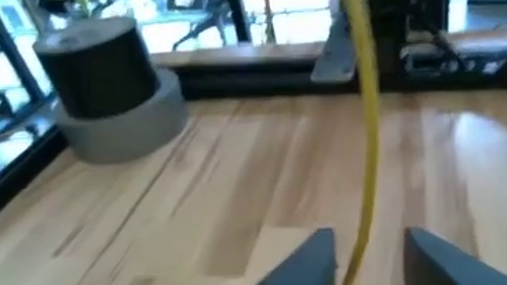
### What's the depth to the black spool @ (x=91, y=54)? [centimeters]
In this image, the depth of the black spool @ (x=91, y=54) is roughly 43.9 cm.

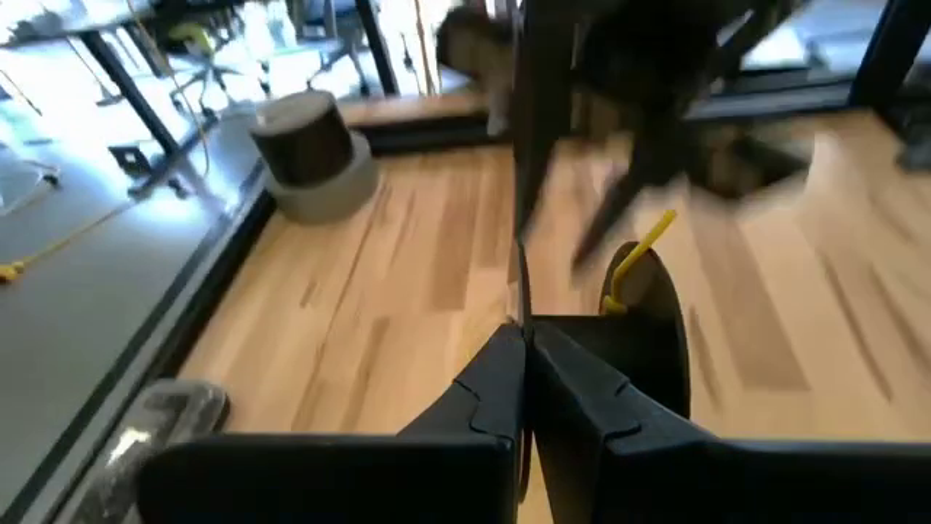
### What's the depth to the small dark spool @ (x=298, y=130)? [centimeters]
In this image, the depth of the small dark spool @ (x=298, y=130) is roughly 52.7 cm.

